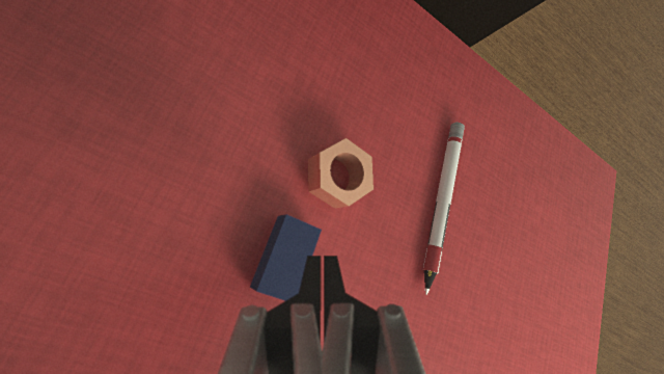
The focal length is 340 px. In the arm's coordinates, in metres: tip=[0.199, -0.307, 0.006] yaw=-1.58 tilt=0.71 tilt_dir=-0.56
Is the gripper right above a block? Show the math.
Block: pixel (285, 258)
Spot straight below the gripper: (290, 268)
Gap right in the picture: about -0.003 m
Gap up in the picture: about 0.006 m
Picture right, in the arm's axes = (cos(yaw), sin(yaw)) = (cos(-1.58), sin(-1.58)) = (-0.009, -1.000)
Picture up, in the arm's axes = (-sin(yaw), cos(yaw)) = (1.000, -0.009)
Move = gap right * picture right + gap up * picture up = -0.003 * (-0.009, -1.000) + 0.006 * (1.000, -0.009) = (0.006, 0.003) m
Target = tip + move = (0.199, -0.307) + (0.006, 0.003) = (0.205, -0.304) m
Length of the move = sqrt(0.006^2 + 0.003^2) = 0.007 m
Lined up (within 0.02 m)? 0.007 < 0.02, so yes
